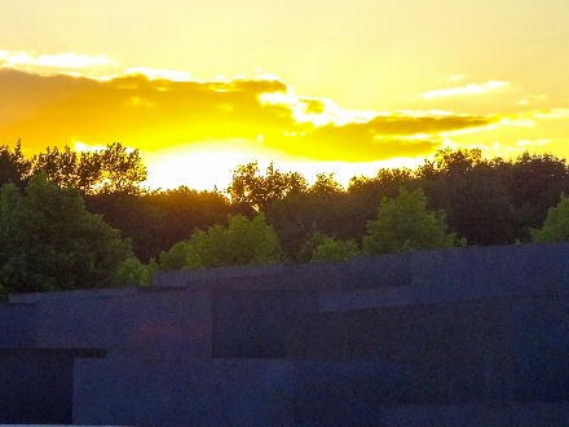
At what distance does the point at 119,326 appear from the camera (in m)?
20.0

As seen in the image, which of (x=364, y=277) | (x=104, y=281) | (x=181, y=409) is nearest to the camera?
(x=181, y=409)

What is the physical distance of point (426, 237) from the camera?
164 feet

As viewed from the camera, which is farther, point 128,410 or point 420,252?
point 420,252

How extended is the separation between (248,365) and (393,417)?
5.58ft

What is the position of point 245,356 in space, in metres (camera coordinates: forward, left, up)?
(18.63, 0.47, -1.69)

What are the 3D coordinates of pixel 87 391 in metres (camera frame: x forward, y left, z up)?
(15.19, 1.91, -1.73)

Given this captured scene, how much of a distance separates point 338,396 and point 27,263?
1252 inches

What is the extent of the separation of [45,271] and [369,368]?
31.9 m

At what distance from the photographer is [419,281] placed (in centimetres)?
2147

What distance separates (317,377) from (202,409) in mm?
1106

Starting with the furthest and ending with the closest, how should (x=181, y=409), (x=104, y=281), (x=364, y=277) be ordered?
(x=104, y=281), (x=364, y=277), (x=181, y=409)

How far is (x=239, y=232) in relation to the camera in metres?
54.4

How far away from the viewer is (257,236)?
177ft

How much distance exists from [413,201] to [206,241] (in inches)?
322

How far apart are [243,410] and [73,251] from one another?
32412 millimetres

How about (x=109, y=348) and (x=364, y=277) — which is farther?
(x=364, y=277)

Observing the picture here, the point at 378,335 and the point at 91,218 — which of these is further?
the point at 91,218

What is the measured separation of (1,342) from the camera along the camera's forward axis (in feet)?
75.4

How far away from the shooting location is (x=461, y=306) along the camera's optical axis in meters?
15.0

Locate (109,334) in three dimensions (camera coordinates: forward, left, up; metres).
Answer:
(20.15, 2.25, -1.55)

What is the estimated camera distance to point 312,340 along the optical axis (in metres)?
16.9

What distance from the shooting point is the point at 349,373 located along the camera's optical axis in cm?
1489
